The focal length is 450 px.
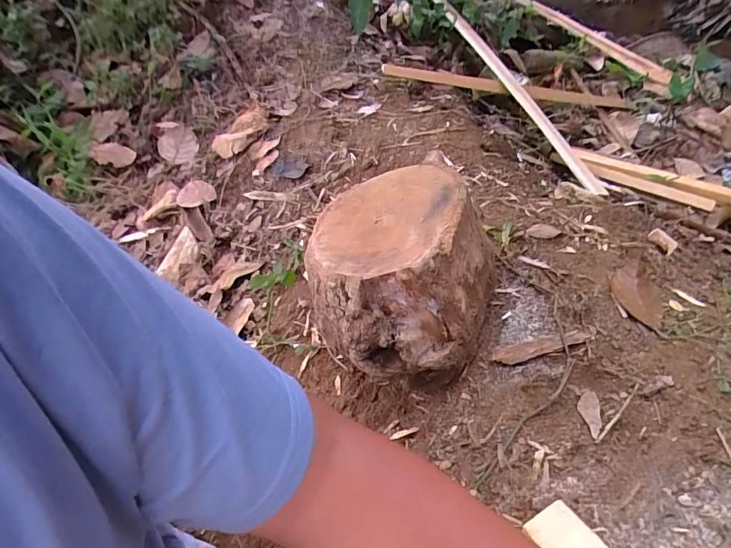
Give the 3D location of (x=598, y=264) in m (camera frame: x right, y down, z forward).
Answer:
(0.322, -0.013, 0.599)

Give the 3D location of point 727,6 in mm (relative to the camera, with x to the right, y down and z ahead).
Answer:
(1508, -1116, 1761)

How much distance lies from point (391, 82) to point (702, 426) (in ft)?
3.142

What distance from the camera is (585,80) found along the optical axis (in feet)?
4.278

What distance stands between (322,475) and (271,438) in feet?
0.178

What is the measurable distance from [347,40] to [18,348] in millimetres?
1355

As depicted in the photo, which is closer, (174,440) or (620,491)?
(174,440)

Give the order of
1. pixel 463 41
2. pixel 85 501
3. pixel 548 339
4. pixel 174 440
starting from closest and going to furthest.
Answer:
pixel 85 501 → pixel 174 440 → pixel 548 339 → pixel 463 41

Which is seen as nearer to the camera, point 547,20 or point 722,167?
point 722,167

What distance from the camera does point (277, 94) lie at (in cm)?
115.3

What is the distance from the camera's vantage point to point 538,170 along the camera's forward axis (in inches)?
37.29

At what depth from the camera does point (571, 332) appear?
50.4 centimetres

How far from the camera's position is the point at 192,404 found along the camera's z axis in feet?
0.806

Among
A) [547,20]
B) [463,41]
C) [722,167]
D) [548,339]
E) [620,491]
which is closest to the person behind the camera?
[620,491]

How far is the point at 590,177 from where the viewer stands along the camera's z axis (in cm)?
90.5

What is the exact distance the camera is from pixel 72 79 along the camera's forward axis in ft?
4.599

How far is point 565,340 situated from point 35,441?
469 millimetres

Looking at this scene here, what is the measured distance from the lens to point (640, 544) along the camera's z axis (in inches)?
14.21

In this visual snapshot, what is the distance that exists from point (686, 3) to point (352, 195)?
216.7 centimetres

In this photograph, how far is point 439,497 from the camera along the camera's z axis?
301 millimetres

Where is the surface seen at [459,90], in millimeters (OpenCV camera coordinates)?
(232, -445, 1083)

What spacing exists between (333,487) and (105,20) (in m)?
1.720

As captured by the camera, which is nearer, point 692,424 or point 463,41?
point 692,424
